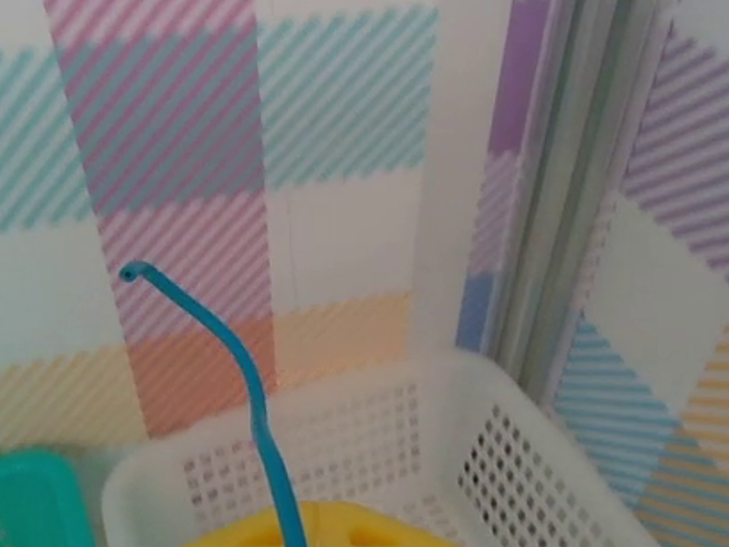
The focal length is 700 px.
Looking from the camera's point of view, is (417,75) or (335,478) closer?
(417,75)

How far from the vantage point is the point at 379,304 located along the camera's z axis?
444mm

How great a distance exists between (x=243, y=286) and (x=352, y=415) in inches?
5.02

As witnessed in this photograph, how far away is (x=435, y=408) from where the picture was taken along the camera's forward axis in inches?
19.34

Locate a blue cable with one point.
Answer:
(252, 397)

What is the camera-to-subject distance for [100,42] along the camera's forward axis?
291 millimetres

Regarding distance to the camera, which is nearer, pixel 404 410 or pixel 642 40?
pixel 642 40

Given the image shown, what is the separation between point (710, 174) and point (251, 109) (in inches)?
8.39

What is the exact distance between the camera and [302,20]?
0.316m

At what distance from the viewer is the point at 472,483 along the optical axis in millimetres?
494

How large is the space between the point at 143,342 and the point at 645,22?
1.014 ft

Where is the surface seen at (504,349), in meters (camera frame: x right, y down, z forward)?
(0.093, 0.051, 0.479)

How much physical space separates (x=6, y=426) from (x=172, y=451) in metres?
0.101

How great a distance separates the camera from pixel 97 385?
40.7 cm

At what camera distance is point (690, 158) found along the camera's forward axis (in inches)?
13.31

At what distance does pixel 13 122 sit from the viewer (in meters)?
0.298

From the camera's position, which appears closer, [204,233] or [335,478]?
[204,233]

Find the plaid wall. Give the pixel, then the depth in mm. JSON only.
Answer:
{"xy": [136, 75], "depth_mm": 305}

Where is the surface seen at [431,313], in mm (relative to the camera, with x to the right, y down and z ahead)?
(43, 26, 465)
